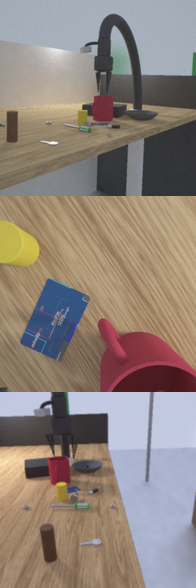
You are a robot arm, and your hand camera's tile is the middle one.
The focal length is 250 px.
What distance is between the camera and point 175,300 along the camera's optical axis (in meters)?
0.294

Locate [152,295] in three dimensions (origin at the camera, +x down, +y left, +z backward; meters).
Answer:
(0.002, -0.063, -0.294)

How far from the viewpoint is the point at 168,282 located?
293mm

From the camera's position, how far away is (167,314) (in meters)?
0.295

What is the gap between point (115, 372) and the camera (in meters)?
0.203

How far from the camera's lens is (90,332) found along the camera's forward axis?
0.297 m

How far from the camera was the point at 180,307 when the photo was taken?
29.4 cm

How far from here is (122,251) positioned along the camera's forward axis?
29.2 cm

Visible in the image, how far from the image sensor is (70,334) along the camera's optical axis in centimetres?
29.6

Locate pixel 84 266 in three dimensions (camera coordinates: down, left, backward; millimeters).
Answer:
(-31, 15, -293)

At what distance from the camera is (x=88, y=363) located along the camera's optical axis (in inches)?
11.76

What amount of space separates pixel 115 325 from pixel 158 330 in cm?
5.1

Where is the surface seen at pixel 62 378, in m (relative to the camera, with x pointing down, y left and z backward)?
(0.102, 0.043, -0.300)
